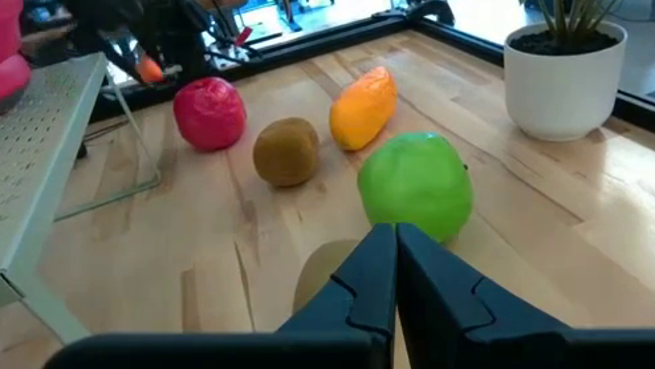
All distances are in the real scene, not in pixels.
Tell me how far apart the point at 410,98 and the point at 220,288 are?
30.9 cm

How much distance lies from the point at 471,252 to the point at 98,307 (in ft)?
0.882

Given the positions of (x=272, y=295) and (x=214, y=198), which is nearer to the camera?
(x=272, y=295)

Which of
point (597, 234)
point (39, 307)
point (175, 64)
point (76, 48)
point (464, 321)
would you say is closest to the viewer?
point (464, 321)

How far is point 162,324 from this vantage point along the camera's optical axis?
29.9 cm

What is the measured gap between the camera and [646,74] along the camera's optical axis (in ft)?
6.896

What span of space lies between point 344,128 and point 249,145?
5.16 inches

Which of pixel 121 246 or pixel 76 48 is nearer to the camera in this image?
pixel 121 246

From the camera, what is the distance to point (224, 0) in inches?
62.28

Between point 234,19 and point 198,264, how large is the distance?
60.25 inches

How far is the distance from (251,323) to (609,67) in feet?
1.059

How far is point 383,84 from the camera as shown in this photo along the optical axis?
0.443 metres

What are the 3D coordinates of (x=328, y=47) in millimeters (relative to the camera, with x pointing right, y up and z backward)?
(2, 228, -712)

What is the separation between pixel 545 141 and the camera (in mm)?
371

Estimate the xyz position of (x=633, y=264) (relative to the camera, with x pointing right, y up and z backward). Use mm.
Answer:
(185, -49, -247)

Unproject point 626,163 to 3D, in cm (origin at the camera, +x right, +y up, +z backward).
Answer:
(23.7, 1.6, -32.1)

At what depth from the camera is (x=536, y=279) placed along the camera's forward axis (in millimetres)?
256

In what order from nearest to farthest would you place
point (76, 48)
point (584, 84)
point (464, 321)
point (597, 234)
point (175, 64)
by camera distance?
point (464, 321) < point (597, 234) < point (584, 84) < point (76, 48) < point (175, 64)

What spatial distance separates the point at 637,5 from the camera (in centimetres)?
285.6

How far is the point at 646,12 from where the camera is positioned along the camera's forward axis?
2.752 metres

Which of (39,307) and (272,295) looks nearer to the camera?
(39,307)

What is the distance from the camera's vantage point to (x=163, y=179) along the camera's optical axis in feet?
1.541

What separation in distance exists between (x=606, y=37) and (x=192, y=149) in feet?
1.429
